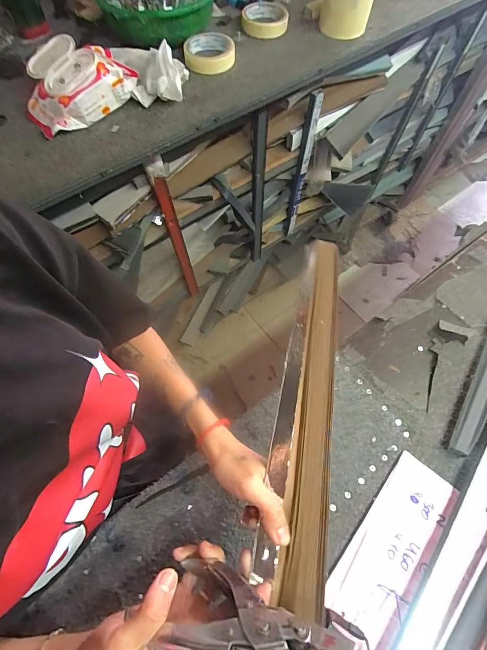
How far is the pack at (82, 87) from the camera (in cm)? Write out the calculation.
Endpoints: (28, 73), (137, 73)
Actual span ≈ 17.3 cm
Apparent span = 137 - 28 = 109 px
Focal length ≈ 340 px
Depth = focal length × actual span / apparent span = 340 × 17.3 / 109 = 54.0 cm
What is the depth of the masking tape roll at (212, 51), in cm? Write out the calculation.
Endpoints: (183, 53), (235, 53)
Actual span ≈ 9.5 cm
Apparent span = 235 - 183 = 52 px
Depth = focal length × actual span / apparent span = 340 × 9.5 / 52 = 62.1 cm
